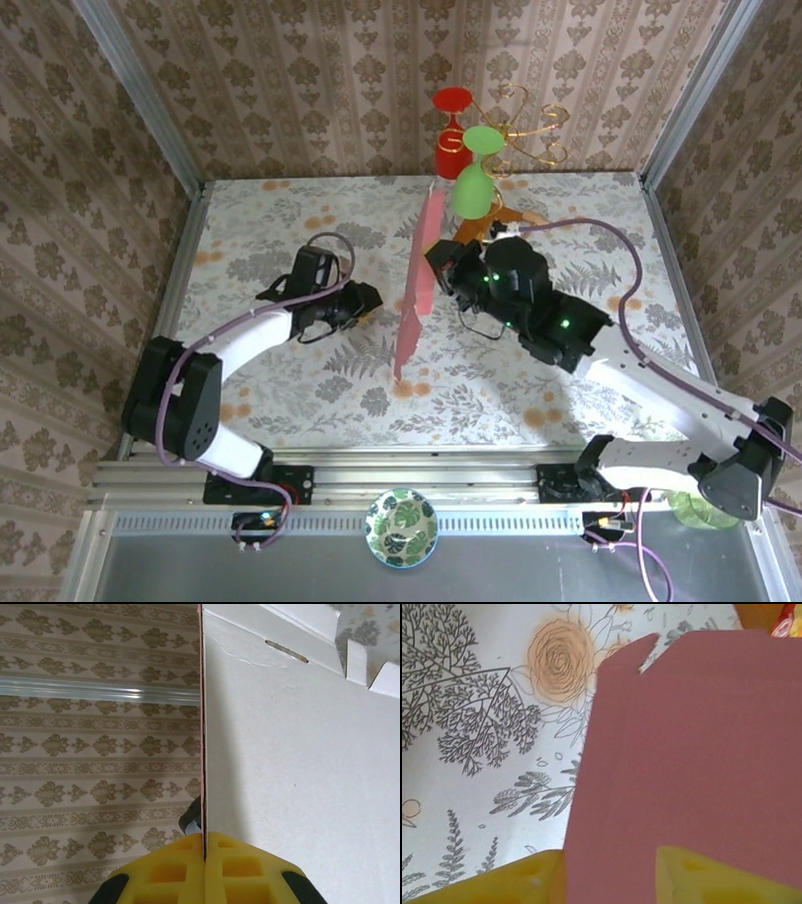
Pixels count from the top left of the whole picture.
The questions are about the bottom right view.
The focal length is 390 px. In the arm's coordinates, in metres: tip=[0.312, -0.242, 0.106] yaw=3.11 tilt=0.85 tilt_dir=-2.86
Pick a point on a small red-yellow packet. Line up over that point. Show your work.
Small red-yellow packet: at (794, 612)
Going straight down, the gripper lands at: (445, 781)
Gap right in the image ≈ 0.311 m
Gap up in the image ≈ 0.076 m
Image right, in the arm's axes = (cos(yaw), sin(yaw)) = (cos(3.11), sin(3.11)) = (-1.000, 0.032)
Image up, in the arm's axes = (-sin(yaw), cos(yaw)) = (-0.032, -1.000)
Move = gap right × image right + gap up × image up = 0.311 × (-1.000, 0.032) + 0.076 × (-0.032, -1.000) = (-0.313, -0.066) m
Goal = tip + move = (0.312, -0.242) + (-0.313, -0.066) = (-0.001, -0.308) m
Distance to move = √((-0.313)² + (-0.066)²) = 0.320 m
Lined up before moving (within 0.02 m)? 0.320 ≥ 0.02, so no
